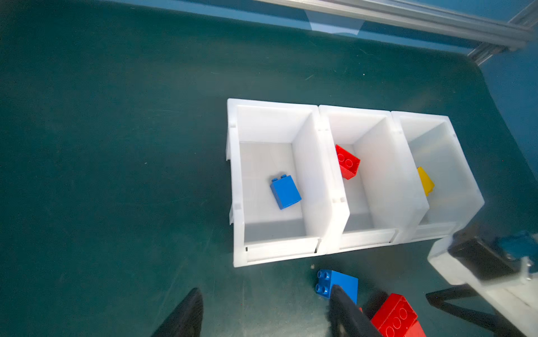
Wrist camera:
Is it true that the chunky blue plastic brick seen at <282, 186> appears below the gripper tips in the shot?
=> No.
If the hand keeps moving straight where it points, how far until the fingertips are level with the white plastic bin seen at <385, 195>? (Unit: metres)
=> 0.176 metres in the pointing direction.
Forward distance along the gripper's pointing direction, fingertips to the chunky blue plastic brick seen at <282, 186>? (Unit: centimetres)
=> Roughly 17.6 centimetres ahead of the tips.
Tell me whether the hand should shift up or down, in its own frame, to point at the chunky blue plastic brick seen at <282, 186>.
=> In the tool frame, the vertical direction toward the chunky blue plastic brick seen at <282, 186> is down.
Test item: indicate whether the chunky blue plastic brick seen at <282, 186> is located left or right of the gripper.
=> For the chunky blue plastic brick seen at <282, 186>, it's right.
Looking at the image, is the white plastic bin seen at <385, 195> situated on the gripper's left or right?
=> I'd say right.
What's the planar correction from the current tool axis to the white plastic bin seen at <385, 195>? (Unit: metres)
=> To line the gripper up with the white plastic bin seen at <385, 195> in its own frame, it should move 0.181 metres right and 0.061 metres down.
